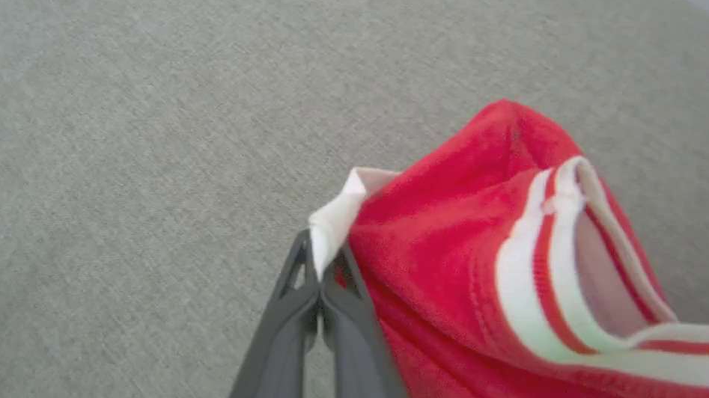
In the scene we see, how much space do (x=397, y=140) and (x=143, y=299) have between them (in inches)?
4.75

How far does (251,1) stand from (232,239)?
0.125 m

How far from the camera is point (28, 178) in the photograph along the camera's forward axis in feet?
0.504

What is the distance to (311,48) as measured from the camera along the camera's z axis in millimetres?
173

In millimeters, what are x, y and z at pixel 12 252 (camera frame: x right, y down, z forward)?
(-150, 24, 146)

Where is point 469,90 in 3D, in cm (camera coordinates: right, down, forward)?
(5.1, -4.8, 16.8)

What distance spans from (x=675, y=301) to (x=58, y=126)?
267 millimetres

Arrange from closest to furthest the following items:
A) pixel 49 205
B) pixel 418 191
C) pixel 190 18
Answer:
pixel 418 191
pixel 49 205
pixel 190 18

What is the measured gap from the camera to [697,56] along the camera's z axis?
0.187 meters

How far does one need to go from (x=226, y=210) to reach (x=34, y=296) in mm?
89

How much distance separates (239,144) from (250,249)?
4.6 centimetres

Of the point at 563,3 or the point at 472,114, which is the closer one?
the point at 472,114

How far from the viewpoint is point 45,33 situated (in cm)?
17.9

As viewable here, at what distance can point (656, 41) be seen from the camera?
189mm

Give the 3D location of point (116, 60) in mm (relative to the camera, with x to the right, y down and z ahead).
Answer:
(-118, -69, 171)

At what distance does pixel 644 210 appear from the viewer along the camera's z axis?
152 mm

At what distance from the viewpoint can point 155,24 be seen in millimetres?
178

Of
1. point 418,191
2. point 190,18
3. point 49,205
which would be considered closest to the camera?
point 418,191

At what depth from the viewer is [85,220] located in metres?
0.146

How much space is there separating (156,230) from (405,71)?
0.129 meters

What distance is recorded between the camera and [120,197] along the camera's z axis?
149 millimetres

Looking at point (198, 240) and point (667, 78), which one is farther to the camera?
point (667, 78)
